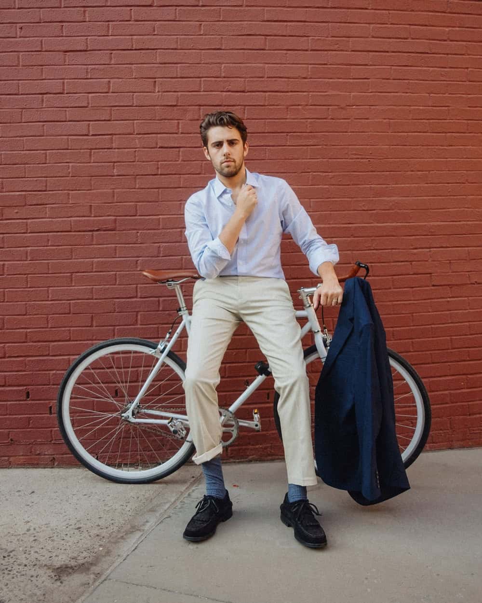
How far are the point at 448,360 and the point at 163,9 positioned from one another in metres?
2.97

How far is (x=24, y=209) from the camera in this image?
12.3 ft

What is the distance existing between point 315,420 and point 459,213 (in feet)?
6.19

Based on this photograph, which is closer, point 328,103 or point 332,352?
point 332,352

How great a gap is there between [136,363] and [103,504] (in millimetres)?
912

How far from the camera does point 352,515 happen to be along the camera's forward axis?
10.0 feet

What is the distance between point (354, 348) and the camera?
113 inches

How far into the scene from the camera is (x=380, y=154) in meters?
3.86

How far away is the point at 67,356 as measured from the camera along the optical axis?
3.80 meters

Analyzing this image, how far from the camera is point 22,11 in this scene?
12.1ft

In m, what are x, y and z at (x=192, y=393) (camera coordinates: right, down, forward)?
(-0.24, 0.46, 2.91)

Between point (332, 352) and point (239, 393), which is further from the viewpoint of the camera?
point (239, 393)

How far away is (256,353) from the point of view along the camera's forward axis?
384 centimetres

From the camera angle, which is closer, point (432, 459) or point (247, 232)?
point (247, 232)

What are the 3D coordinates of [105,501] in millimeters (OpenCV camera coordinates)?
(-772, 1137, 3314)

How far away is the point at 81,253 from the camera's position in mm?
3768

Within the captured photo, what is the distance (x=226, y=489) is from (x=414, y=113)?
106 inches

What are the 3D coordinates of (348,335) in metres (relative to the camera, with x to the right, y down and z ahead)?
(0.53, 0.17, 2.90)

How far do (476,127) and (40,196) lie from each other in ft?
9.65

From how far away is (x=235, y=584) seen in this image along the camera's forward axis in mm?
2430

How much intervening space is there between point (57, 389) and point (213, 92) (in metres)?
2.17
